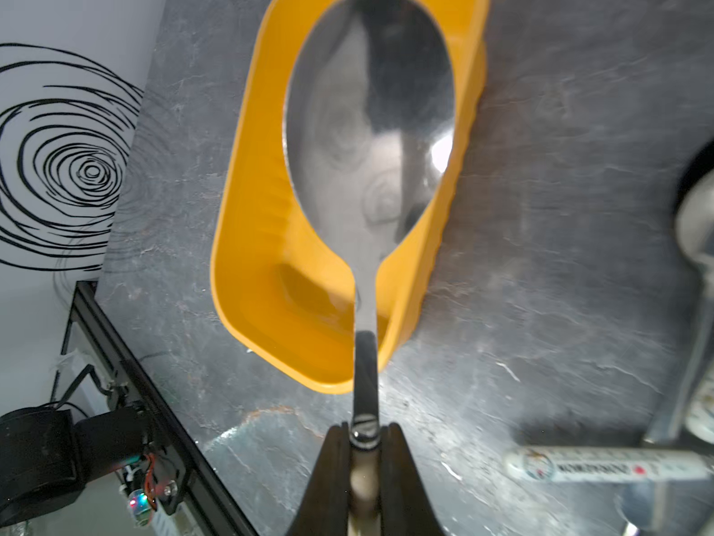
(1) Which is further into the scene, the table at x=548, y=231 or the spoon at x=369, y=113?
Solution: The table is the farther one.
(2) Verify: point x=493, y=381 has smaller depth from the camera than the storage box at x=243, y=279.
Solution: Yes
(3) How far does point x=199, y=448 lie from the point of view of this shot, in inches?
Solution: It's 13.7 inches away.
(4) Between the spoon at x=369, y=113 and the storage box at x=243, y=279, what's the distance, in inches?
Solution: That's roughly 7.7 inches.
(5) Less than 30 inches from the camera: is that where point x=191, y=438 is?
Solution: Yes
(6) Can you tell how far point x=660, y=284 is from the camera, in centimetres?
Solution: Its depth is about 14.9 centimetres.
